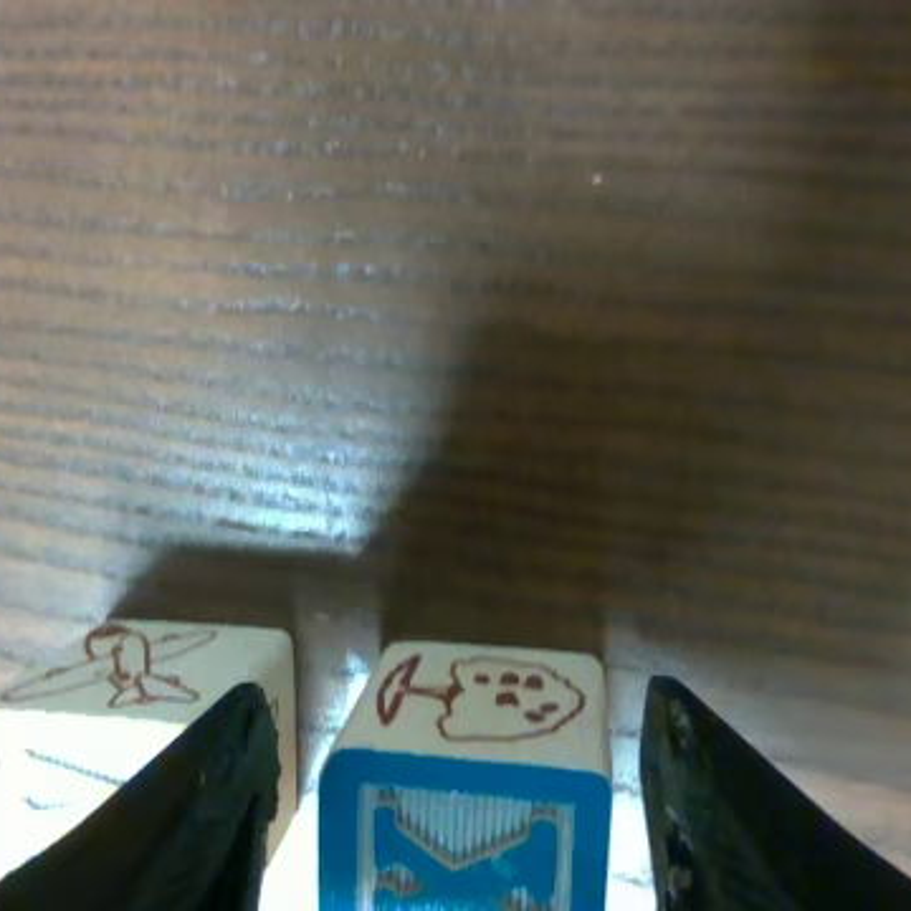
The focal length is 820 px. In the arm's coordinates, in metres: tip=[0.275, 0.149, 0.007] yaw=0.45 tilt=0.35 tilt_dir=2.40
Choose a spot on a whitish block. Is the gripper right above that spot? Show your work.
Whitish block: at (464, 775)
Spot straight below the gripper: (441, 753)
Offset right in the picture ≈ 0.004 m
Offset up in the picture ≈ 0.004 m
Picture right, in the arm's axes = (cos(yaw), sin(yaw)) = (cos(0.45), sin(0.45)) = (0.900, 0.435)
Picture up, in the arm's axes = (-sin(yaw), cos(yaw)) = (-0.435, 0.900)
Move = offset right × picture right + offset up × picture up = 0.004 × (0.900, 0.435) + 0.004 × (-0.435, 0.900) = (0.002, 0.005) m
Goal = tip + move = (0.275, 0.149) + (0.002, 0.005) = (0.277, 0.154) m
Distance to move = √(0.002² + 0.005²) = 0.005 m
Lined up (within 0.02 m)? 0.005 < 0.02, so yes
